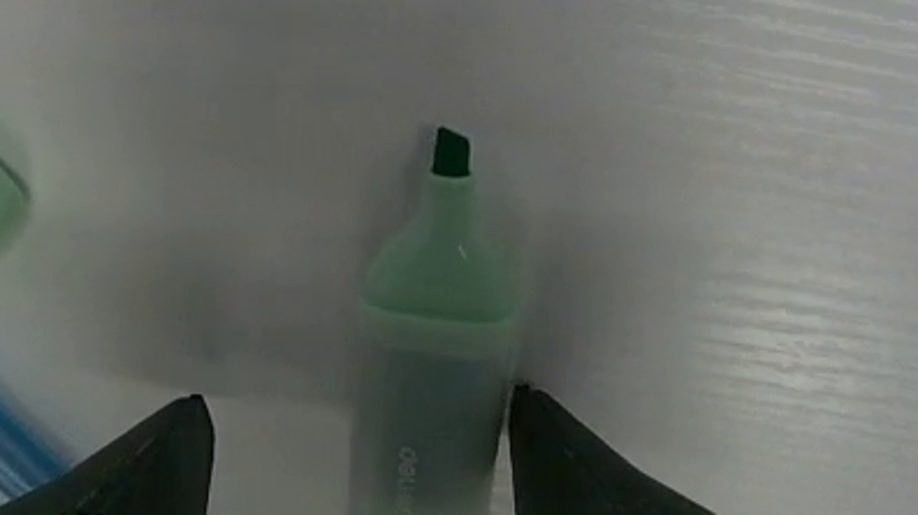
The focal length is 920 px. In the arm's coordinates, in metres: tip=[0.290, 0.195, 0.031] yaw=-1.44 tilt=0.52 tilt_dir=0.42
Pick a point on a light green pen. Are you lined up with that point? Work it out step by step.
Light green pen: at (441, 293)
Spot straight below the gripper: (359, 412)
Gap right in the image ≈ 0.013 m
Gap up in the image ≈ 0.022 m
Image right, in the arm's axes = (cos(yaw), sin(yaw)) = (cos(-1.44), sin(-1.44)) = (0.130, -0.991)
Image up, in the arm's axes = (-sin(yaw), cos(yaw)) = (0.991, 0.130)
Move = gap right * image right + gap up * image up = 0.013 * (0.130, -0.991) + 0.022 * (0.991, 0.130) = (0.023, -0.010) m
New position = tip + move = (0.290, 0.195) + (0.023, -0.010) = (0.313, 0.185) m
Length of the move = sqrt(0.023^2 + (-0.010)^2) = 0.025 m
Lined up (within 0.02 m)? 0.025 >= 0.02, so no
